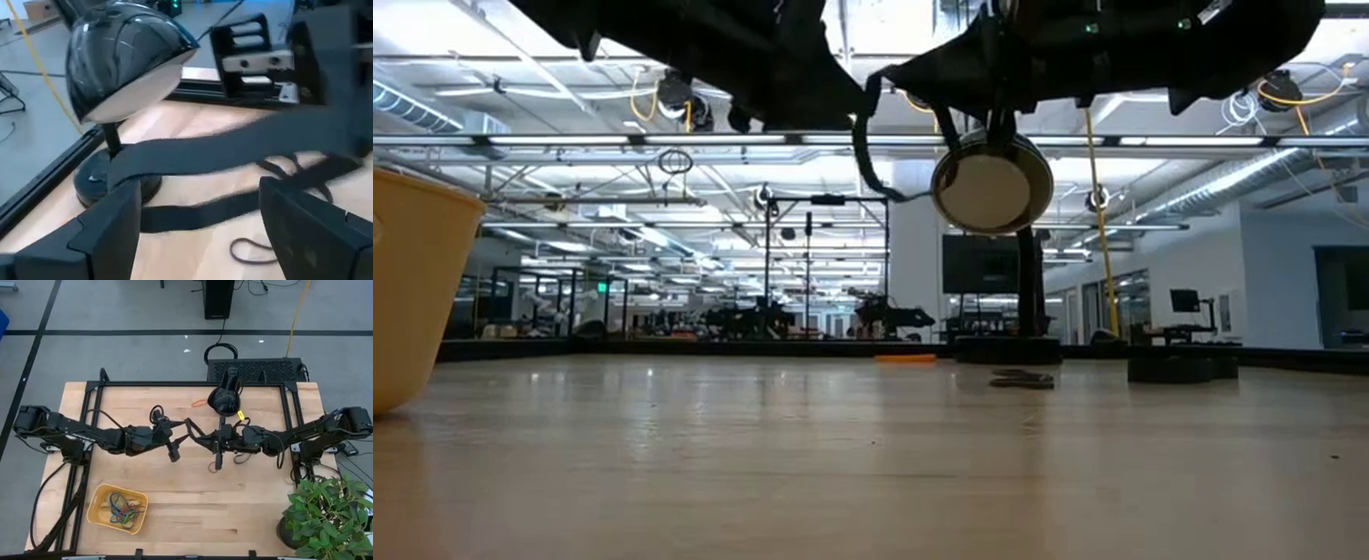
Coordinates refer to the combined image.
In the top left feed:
**Estimate how far pixel (x=152, y=170) lies from pixel (x=43, y=89) in the physical scene. Report lengths in meters. Digits only.**
3.330

**Pixel (x=50, y=93) vs pixel (x=313, y=66), which is nearer the lens?**
pixel (x=313, y=66)

**Which has the larger distance to the camera, pixel (x=152, y=170) or pixel (x=43, y=89)?**
pixel (x=43, y=89)

